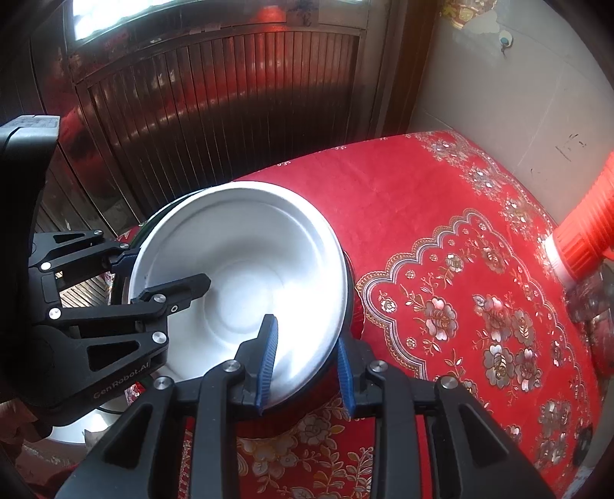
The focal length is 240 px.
The distance between the lens and the red flowered cloth near [441, 238] is 270 millimetres.
Measured from the camera, pixel [386, 251] is 256 millimetres away.
The estimated depth of pixel [217, 164] from the camera is 501 millimetres.
